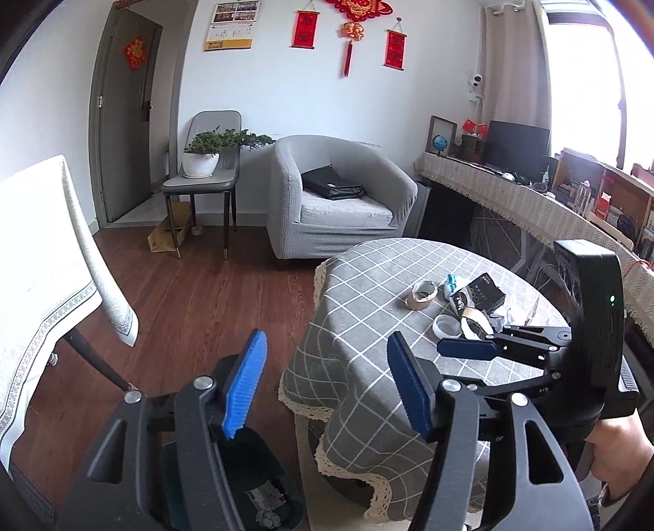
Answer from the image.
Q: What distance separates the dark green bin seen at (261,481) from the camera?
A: 0.45 metres
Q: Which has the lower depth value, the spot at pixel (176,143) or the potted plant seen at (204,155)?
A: the potted plant seen at (204,155)
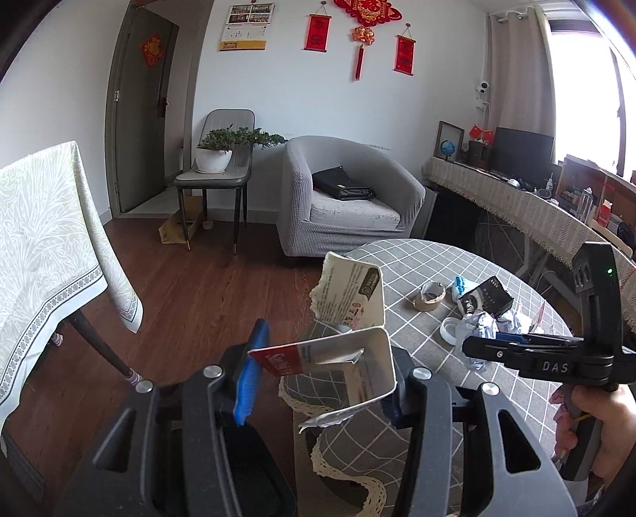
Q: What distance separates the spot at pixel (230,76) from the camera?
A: 1.20 metres
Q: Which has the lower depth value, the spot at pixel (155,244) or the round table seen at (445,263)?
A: the round table seen at (445,263)
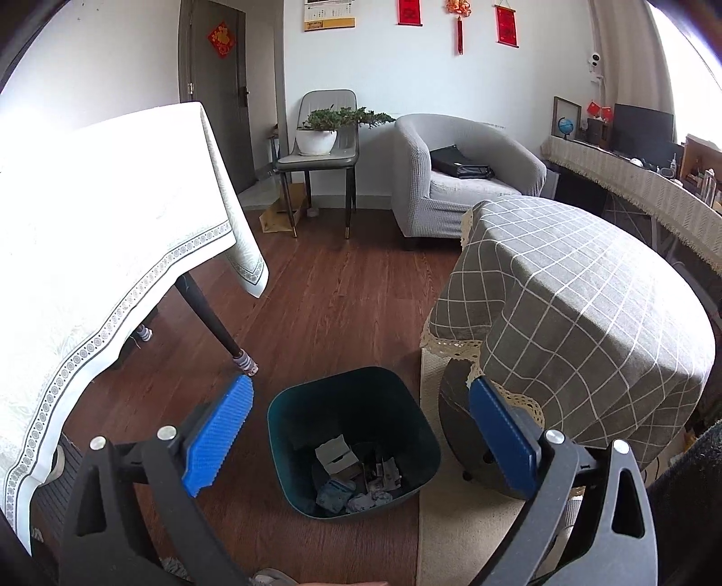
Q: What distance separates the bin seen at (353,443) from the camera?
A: 0.59 metres
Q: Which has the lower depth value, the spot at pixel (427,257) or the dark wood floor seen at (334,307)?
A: the dark wood floor seen at (334,307)
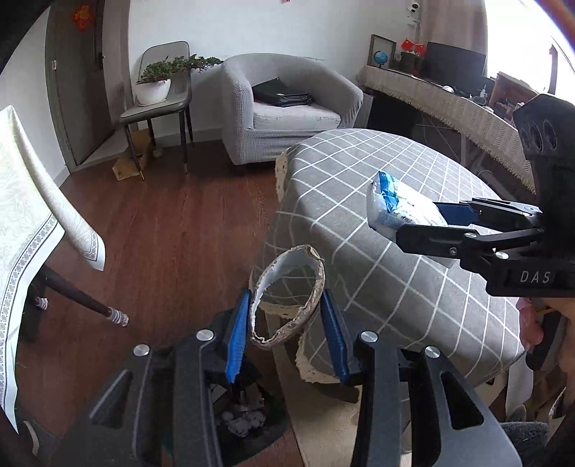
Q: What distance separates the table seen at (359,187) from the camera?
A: 0.24 metres
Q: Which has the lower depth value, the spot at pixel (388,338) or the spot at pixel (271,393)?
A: the spot at pixel (388,338)
